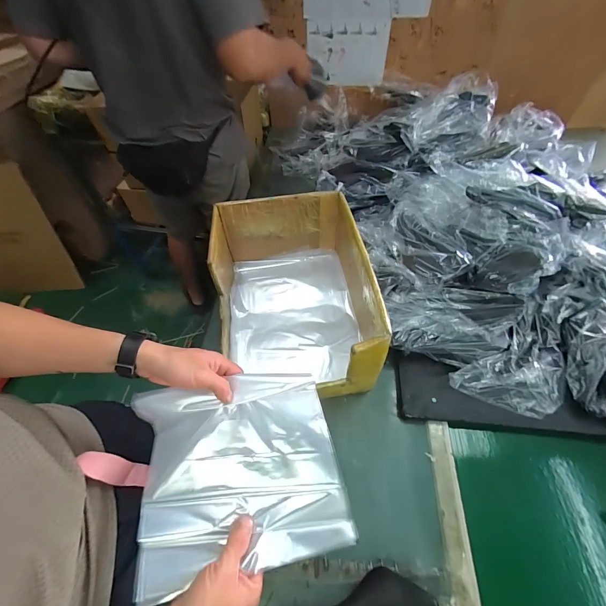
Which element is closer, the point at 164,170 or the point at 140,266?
the point at 164,170

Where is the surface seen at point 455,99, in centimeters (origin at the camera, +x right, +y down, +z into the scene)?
(40.6, -54.4, 82.3)

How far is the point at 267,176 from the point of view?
119.0 centimetres

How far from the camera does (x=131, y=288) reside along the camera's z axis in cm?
186.5

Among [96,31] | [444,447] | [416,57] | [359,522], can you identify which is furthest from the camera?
[416,57]

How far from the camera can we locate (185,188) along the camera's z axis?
0.897 metres

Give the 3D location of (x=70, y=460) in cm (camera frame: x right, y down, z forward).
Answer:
(-27.2, 18.2, 37.4)

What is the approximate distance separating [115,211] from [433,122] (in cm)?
183.9

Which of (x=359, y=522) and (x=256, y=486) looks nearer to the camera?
(x=256, y=486)

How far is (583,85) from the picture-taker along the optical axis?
113.5cm

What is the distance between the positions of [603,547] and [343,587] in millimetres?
409

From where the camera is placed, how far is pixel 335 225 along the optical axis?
2.639 ft

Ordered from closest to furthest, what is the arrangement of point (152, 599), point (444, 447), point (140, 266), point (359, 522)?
point (152, 599)
point (359, 522)
point (444, 447)
point (140, 266)

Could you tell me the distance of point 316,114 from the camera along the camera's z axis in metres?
1.251

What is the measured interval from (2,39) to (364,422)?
1.943 m

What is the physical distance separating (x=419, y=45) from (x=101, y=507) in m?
1.502

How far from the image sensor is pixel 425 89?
1073mm

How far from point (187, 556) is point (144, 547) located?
51 millimetres

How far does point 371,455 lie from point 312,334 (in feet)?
0.918

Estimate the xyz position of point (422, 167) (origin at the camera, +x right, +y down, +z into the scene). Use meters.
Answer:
(0.306, -0.350, 0.802)

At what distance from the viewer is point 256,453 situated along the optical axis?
1.392ft

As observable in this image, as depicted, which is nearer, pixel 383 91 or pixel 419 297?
pixel 419 297

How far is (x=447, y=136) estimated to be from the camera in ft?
2.759
